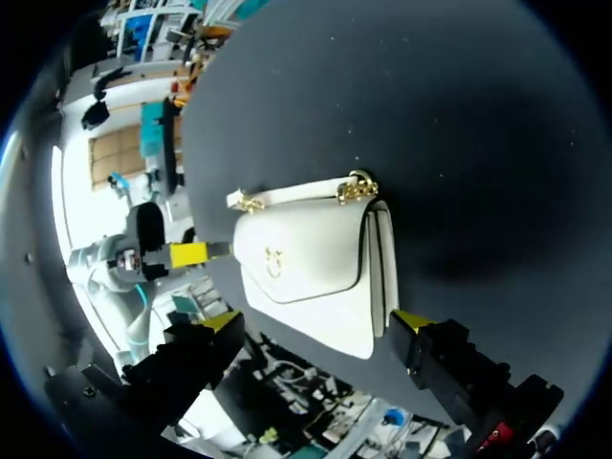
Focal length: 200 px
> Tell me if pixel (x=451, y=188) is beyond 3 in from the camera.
Yep
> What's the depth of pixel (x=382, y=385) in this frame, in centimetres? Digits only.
22.2
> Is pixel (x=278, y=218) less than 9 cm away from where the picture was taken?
Nope
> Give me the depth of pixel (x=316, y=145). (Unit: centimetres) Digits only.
19.0
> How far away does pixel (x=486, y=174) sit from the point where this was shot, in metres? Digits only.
0.098
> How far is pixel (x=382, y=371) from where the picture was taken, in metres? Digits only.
0.213
